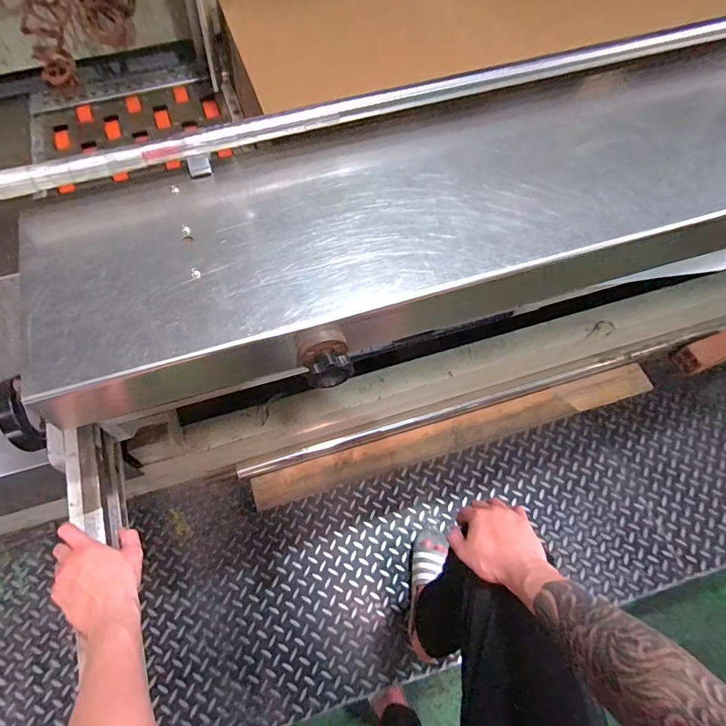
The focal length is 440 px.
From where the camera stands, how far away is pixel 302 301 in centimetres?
54.8

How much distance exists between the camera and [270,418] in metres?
1.05

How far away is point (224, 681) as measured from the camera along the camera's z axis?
95.4 centimetres

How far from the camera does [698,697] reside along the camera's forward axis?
0.33m

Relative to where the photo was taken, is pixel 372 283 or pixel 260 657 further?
pixel 260 657

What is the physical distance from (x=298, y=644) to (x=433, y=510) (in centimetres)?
48.0

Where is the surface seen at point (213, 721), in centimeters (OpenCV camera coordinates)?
(-34.3, 82.0, 91.7)

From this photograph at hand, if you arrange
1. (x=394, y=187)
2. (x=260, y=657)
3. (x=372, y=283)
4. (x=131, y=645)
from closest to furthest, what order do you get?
(x=131, y=645), (x=372, y=283), (x=394, y=187), (x=260, y=657)

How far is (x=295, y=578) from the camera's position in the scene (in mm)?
1071

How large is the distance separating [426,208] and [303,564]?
0.89 meters

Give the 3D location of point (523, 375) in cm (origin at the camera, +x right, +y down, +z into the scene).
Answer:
(44.0, 4.2, 130.2)

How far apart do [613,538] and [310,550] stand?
78.6cm

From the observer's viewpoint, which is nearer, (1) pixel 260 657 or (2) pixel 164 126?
(2) pixel 164 126

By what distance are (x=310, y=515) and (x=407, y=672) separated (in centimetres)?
42.6

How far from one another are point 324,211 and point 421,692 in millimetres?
1356

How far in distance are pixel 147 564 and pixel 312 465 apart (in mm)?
494

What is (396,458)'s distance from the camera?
1242mm

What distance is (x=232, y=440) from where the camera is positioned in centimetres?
101.7

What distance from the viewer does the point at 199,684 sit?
3.098ft

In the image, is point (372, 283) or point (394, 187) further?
point (394, 187)

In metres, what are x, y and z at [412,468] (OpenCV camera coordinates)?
(0.130, 0.302, 1.239)

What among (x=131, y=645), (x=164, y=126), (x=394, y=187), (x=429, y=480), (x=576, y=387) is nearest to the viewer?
(x=131, y=645)

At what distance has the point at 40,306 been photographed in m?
0.52
